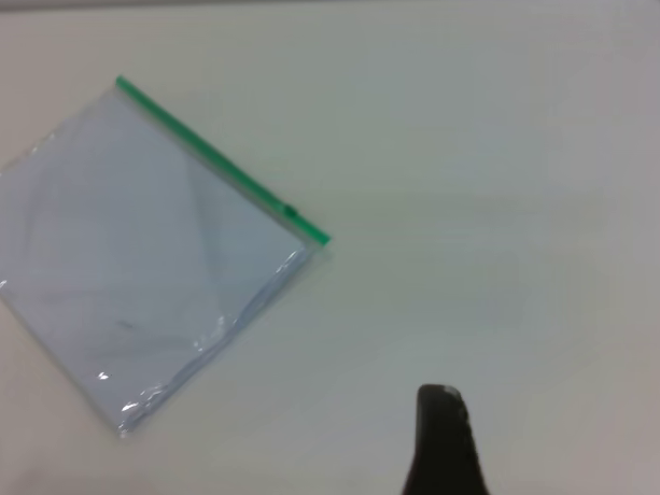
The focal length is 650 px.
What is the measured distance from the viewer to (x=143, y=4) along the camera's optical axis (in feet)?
2.532

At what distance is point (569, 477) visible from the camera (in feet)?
1.550

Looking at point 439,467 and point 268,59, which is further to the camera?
point 268,59

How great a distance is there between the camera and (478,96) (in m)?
0.649

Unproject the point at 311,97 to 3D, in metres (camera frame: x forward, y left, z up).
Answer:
(0.670, 0.019, 0.153)

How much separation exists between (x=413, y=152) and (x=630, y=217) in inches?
7.79

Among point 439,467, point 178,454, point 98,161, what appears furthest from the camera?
point 98,161

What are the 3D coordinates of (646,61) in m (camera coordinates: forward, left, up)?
(0.650, -0.311, 0.183)

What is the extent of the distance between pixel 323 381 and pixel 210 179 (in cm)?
23.2

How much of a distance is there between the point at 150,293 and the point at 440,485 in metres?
0.518

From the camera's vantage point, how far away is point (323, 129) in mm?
648

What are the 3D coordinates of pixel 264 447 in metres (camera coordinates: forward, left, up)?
(0.504, 0.050, -0.154)

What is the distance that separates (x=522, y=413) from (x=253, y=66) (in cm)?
44.0

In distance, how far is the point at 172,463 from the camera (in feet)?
1.661

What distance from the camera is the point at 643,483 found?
0.465 m

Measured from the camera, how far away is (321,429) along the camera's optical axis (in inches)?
19.93

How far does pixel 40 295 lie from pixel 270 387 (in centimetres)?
23.1

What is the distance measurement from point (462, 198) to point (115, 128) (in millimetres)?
356

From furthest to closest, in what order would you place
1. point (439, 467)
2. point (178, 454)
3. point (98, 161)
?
point (98, 161) → point (178, 454) → point (439, 467)

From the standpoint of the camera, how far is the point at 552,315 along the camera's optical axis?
1.745 feet

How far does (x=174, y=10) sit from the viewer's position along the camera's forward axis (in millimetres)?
756

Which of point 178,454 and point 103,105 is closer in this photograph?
point 178,454

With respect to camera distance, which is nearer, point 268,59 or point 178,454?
point 178,454
